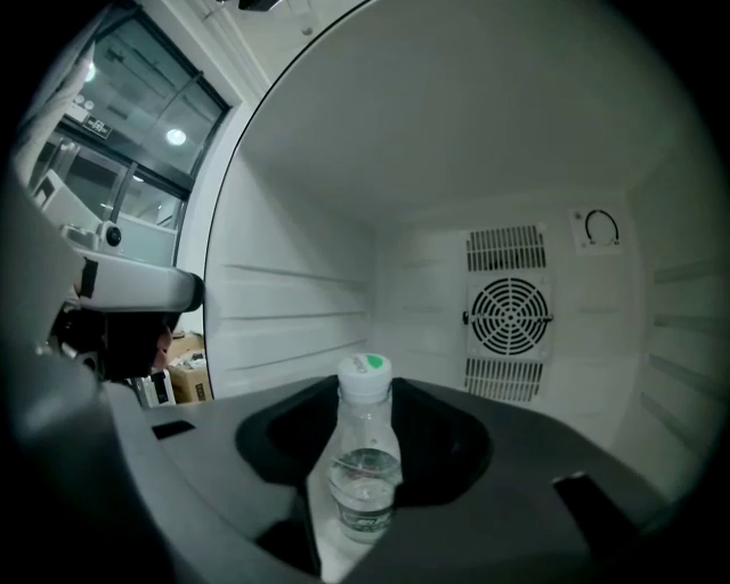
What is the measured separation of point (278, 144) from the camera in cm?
10.2

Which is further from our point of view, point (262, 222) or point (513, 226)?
point (513, 226)

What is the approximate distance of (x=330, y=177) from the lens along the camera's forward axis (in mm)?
147

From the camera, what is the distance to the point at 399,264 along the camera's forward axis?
23.7 centimetres

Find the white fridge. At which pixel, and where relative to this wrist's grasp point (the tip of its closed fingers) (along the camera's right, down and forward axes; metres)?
[285, 307], offset (-0.070, -0.041, 0.041)

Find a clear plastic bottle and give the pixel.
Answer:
(365,473)

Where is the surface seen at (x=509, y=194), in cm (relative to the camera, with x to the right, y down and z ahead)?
(16.1, -11.6, 14.9)

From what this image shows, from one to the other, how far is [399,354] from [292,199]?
23.0cm

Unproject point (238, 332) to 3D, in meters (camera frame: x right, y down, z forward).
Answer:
(-0.103, 0.030, 0.114)

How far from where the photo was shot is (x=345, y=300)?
20.8 cm

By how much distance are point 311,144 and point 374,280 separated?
0.18 meters

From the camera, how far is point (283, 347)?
0.14m

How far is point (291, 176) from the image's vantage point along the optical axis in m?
0.14

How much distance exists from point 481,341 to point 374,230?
0.692 ft

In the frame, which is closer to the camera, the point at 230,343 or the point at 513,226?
the point at 230,343

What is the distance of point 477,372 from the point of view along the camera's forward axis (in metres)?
0.17

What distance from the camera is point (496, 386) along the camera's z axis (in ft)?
0.51

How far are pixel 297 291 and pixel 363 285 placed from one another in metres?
0.10

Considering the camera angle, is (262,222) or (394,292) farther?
(394,292)
